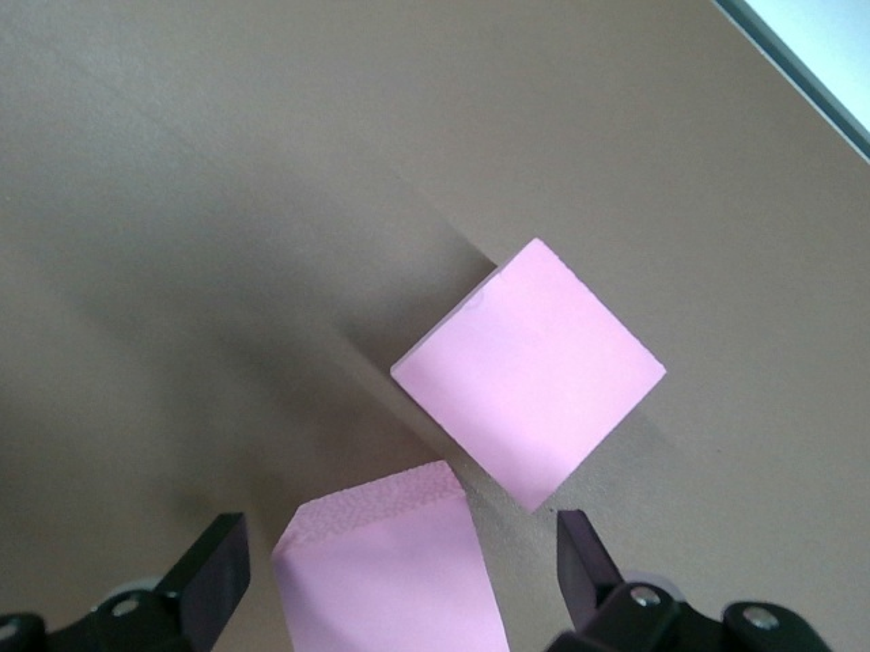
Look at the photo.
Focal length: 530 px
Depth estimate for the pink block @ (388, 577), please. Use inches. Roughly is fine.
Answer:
6
